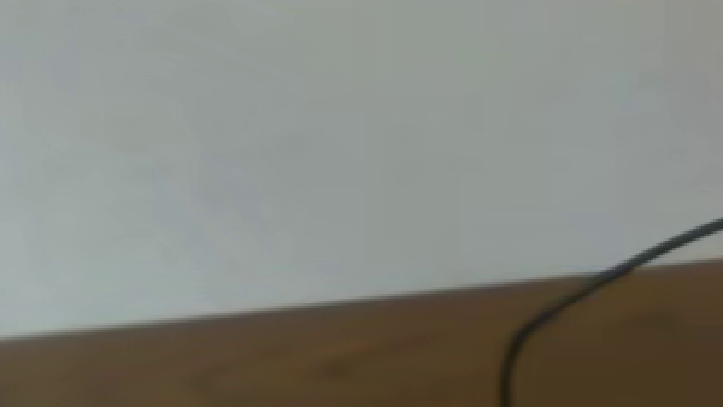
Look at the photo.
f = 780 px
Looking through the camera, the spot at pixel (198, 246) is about 66.1 cm away.
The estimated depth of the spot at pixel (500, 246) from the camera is 63.1 cm.
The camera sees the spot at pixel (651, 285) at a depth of 58.9 cm.
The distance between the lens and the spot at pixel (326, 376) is 55.9 cm.
